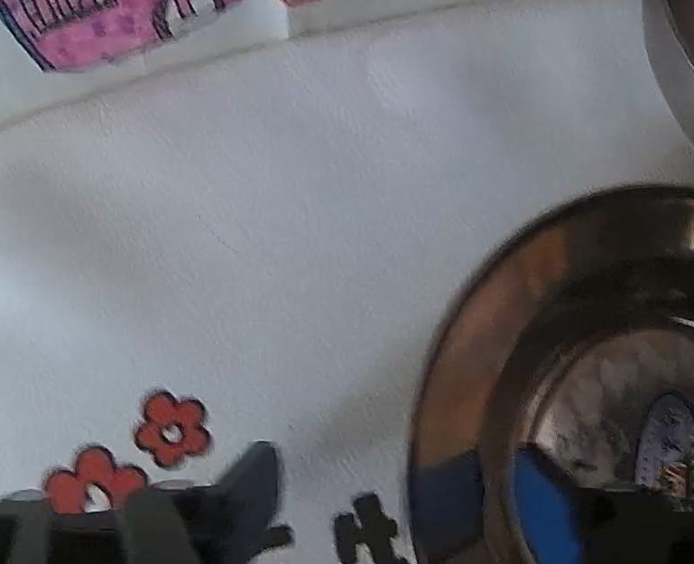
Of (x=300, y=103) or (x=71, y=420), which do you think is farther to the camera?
(x=300, y=103)

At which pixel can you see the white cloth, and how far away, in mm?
[118, 262], 193 mm

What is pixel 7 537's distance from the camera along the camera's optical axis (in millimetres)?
84

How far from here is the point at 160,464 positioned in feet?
0.572

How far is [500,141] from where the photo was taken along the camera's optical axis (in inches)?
8.09

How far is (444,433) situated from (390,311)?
42 millimetres

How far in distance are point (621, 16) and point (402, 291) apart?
0.448ft

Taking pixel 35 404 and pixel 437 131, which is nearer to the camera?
pixel 35 404

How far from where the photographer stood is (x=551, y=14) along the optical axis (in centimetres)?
22.1

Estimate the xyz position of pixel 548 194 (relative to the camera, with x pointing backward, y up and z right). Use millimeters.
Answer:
(-200, 27, 62)

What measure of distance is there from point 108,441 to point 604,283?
0.144 meters

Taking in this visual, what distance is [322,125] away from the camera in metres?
0.207

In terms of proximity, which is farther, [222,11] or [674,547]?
[222,11]

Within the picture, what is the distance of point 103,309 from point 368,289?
0.078m

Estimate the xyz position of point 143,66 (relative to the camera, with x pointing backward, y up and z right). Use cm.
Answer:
(-21.1, 7.2, -6.9)

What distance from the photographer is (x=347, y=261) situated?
19.3 centimetres

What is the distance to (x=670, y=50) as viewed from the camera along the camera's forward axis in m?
0.164

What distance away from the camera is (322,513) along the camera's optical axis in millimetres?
170
